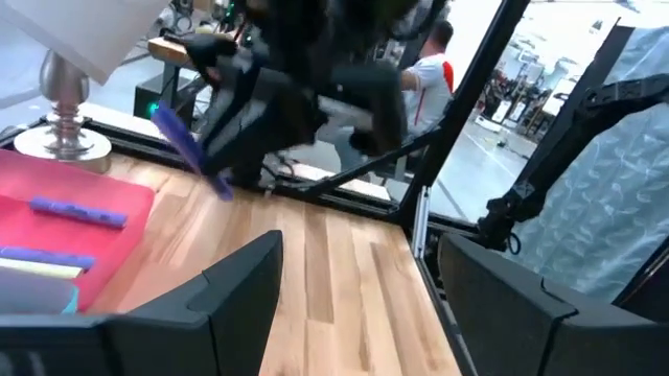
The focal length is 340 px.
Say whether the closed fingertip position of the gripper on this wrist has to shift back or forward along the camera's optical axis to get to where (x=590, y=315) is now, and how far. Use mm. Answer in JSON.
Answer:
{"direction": "back", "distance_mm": 50}

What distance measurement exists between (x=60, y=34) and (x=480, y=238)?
0.84 m

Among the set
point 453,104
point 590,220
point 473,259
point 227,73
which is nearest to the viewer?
point 473,259

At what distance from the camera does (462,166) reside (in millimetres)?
3930

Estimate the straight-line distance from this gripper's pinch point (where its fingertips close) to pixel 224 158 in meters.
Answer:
0.14

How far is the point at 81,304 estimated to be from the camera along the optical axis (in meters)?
0.35

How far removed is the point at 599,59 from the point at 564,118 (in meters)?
0.39

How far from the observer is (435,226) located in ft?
2.56

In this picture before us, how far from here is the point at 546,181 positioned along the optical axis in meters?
0.73

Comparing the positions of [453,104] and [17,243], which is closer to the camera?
[17,243]

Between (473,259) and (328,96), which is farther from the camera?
(328,96)

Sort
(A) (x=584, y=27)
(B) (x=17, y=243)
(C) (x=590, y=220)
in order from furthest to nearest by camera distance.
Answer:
(A) (x=584, y=27) → (C) (x=590, y=220) → (B) (x=17, y=243)

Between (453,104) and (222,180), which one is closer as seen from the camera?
(222,180)

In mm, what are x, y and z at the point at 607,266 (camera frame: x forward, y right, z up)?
(1852, 1499, -421)

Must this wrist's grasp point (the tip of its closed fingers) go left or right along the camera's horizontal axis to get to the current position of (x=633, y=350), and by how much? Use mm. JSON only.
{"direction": "right", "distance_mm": 31}

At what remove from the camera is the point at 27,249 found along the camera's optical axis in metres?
0.39

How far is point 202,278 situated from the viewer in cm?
7.1

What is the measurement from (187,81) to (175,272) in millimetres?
1675

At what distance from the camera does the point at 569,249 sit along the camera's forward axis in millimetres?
2060

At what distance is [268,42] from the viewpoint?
0.777 ft

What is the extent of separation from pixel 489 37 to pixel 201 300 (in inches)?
26.34

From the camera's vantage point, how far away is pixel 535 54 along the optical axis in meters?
4.57

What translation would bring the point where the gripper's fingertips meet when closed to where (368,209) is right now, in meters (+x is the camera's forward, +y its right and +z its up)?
(0.644, 0.060, -0.022)

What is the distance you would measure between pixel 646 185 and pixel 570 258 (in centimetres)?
57.2

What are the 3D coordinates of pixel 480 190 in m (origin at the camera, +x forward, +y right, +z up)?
(3.413, 1.451, 0.002)

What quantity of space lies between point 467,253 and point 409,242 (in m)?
0.66

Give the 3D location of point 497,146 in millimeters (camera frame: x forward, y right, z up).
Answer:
(4879, 2320, 638)
